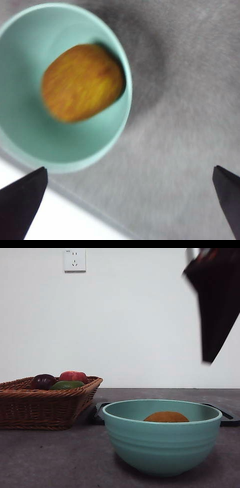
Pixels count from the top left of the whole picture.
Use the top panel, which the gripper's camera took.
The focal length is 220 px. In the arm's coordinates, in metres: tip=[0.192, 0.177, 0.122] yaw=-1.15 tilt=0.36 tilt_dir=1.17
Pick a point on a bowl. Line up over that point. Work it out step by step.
Bowl: at (16, 100)
Going straight down, the gripper lands at: (155, 140)
Gap right in the image ≈ -0.117 m
Gap up in the image ≈ 0.037 m
Image right, in the arm's axes = (cos(yaw), sin(yaw)) = (cos(-1.15), sin(-1.15)) = (0.408, -0.913)
Image up, in the arm's axes = (-sin(yaw), cos(yaw)) = (0.913, 0.408)
Move = gap right × image right + gap up × image up = -0.117 × (0.408, -0.913) + 0.037 × (0.913, 0.408) = (-0.014, 0.122) m
Target = tip + move = (0.192, 0.177) + (-0.014, 0.122) = (0.178, 0.299) m
Length of the move = √((-0.014)² + 0.122²) = 0.123 m
Lined up already (within 0.02 m)? 0.123 ≥ 0.02, so no
